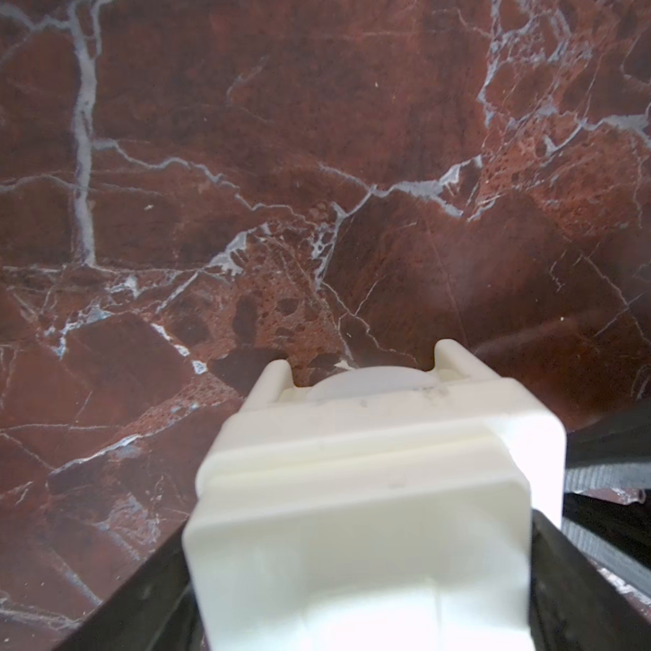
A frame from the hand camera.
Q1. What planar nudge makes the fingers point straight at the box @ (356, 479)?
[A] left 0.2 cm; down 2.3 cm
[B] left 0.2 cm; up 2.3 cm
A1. [B]

